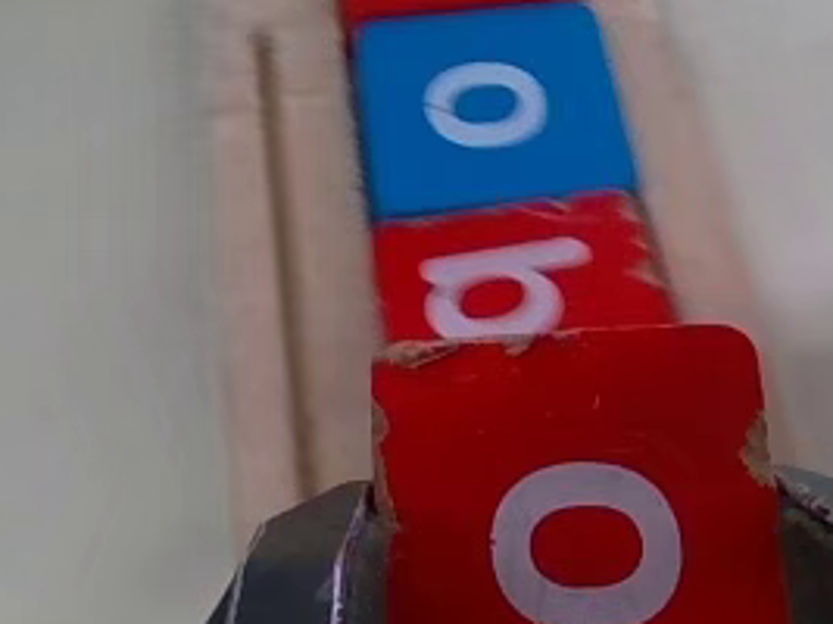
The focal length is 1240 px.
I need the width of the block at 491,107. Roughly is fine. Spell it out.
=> three centimetres
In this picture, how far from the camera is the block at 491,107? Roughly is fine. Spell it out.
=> fifteen centimetres
